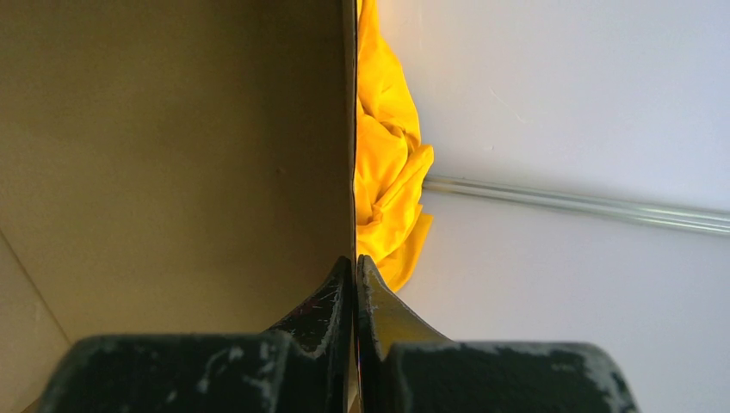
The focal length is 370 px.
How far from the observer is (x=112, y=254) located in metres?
0.213

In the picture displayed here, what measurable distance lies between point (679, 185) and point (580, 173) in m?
0.158

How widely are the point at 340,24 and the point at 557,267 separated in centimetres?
67.7

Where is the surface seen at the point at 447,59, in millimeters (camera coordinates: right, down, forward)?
(133, -243, 603)

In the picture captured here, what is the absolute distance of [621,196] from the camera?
2.347 feet

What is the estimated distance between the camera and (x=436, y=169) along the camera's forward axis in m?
0.824

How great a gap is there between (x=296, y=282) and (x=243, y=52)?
113mm

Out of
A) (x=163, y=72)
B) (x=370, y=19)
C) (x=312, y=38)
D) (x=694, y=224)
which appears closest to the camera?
(x=312, y=38)

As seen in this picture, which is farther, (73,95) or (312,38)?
(73,95)

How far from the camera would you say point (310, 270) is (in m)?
0.189

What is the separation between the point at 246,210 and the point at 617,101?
23.92 inches

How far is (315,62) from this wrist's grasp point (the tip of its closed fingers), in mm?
84

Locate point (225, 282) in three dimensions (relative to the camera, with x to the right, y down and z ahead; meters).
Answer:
(-0.077, 0.041, 0.205)

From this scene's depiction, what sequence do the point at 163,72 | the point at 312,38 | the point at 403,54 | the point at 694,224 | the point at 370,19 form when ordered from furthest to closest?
the point at 694,224 → the point at 403,54 → the point at 370,19 → the point at 163,72 → the point at 312,38

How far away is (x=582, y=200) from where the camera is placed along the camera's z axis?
29.10 inches

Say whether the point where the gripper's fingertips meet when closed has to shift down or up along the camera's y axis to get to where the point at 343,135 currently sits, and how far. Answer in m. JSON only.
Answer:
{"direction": "up", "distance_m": 0.052}

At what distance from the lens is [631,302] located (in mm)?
623

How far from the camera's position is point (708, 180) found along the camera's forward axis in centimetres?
62.4

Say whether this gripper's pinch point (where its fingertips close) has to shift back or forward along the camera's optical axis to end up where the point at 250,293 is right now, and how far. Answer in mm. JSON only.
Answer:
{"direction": "forward", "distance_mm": 54}

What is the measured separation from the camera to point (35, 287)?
21.4cm

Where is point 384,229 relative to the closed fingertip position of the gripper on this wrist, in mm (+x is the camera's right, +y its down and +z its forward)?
(33, 11, 428)

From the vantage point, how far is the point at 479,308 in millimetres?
667

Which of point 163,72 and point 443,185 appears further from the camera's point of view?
point 443,185

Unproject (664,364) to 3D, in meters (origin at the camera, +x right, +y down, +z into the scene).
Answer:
(0.455, 0.237, 0.560)

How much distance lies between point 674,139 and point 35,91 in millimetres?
773

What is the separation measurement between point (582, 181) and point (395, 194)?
0.396 meters

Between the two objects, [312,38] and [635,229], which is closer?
[312,38]
